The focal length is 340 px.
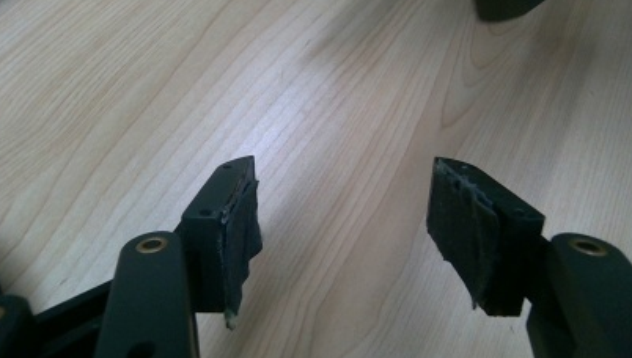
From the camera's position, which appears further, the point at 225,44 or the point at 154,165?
the point at 225,44

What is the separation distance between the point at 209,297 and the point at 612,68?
0.839ft

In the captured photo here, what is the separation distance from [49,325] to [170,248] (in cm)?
2.3

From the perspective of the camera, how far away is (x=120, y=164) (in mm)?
138

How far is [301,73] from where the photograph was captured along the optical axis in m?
0.168

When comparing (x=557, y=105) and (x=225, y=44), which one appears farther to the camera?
(x=557, y=105)

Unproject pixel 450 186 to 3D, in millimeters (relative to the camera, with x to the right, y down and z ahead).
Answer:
(36, 2, 92)

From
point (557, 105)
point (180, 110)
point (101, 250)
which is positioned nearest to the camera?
point (101, 250)

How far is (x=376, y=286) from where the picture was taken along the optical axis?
139 mm

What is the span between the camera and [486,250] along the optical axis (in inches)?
2.96

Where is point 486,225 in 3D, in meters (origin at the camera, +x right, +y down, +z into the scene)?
(0.037, 0.010, 0.075)

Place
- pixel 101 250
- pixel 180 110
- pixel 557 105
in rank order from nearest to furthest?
pixel 101 250 → pixel 180 110 → pixel 557 105

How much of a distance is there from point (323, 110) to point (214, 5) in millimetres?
80

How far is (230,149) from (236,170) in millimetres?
59

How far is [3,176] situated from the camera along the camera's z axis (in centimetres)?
12.9

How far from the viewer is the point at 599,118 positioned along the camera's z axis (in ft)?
0.621

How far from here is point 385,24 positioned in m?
0.187

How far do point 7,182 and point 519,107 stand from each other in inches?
9.36

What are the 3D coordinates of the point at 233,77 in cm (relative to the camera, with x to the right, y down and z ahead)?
(-3.9, -4.8, 16.0)

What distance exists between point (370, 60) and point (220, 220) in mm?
137

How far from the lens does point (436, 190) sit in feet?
0.327

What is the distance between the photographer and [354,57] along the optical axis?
176 mm
